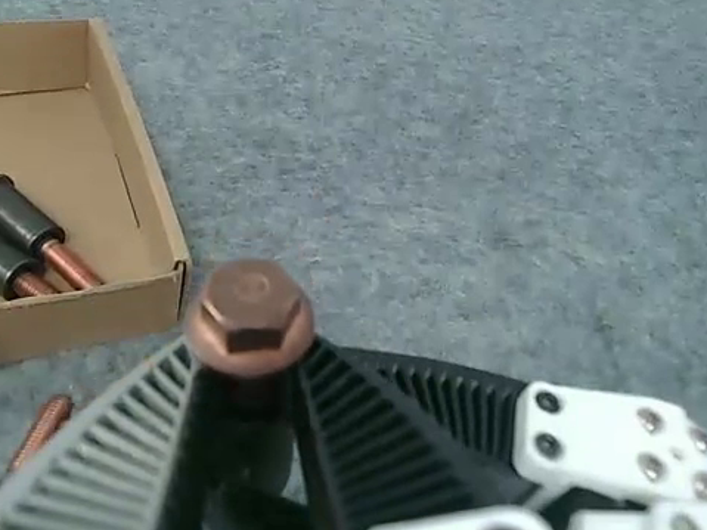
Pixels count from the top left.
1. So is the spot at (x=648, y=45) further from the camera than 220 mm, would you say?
yep
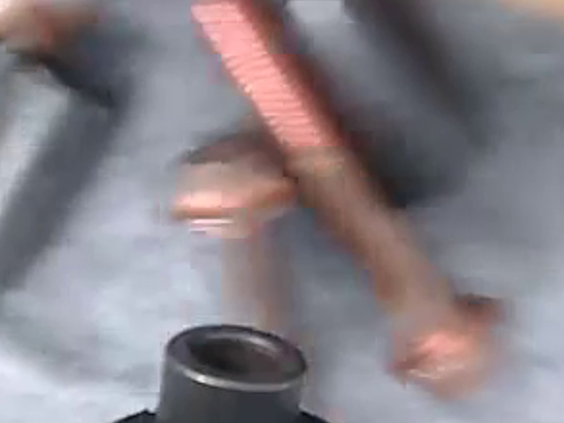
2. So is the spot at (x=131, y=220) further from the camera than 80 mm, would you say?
yep
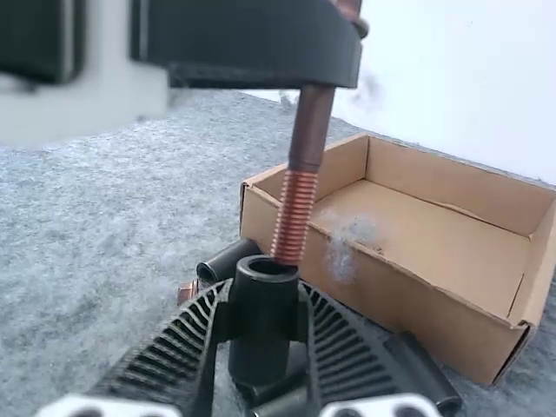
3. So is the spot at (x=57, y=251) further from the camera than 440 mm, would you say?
nope
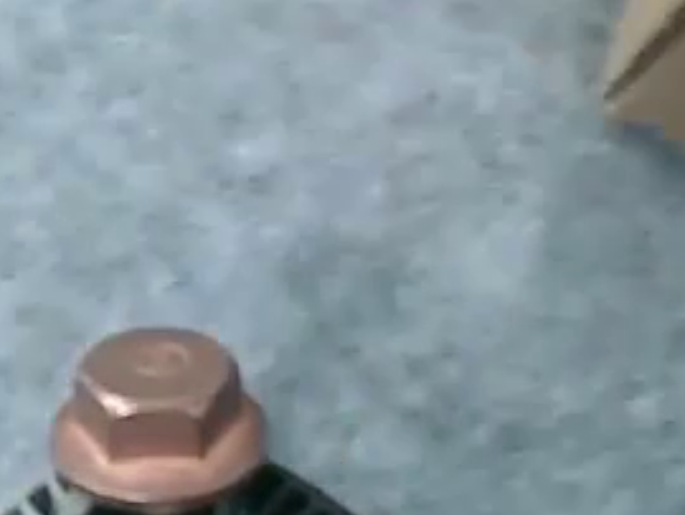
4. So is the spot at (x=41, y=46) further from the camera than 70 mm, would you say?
yep
